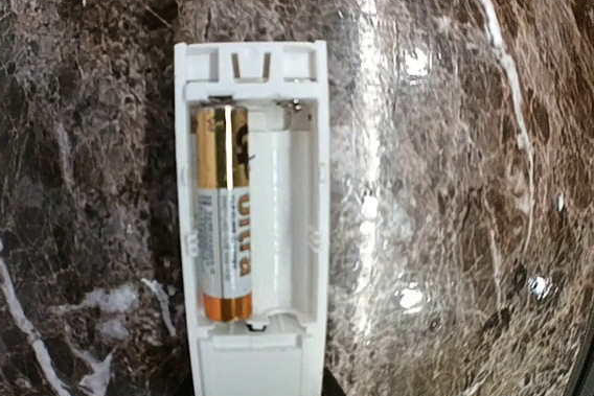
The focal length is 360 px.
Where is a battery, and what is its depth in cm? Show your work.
Position in the image: (223, 193)
Edges: (220, 103), (226, 320)
Apparent span = sqrt((226 - 220)^2 + (320 - 103)^2) = 217 px
True span ≈ 4.1 cm
Distance = focal length * true span / apparent span = 360 * 4.1 / 217 = 6.8 cm
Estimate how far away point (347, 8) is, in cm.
8.6
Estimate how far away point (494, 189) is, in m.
0.094
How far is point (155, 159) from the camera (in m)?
0.087
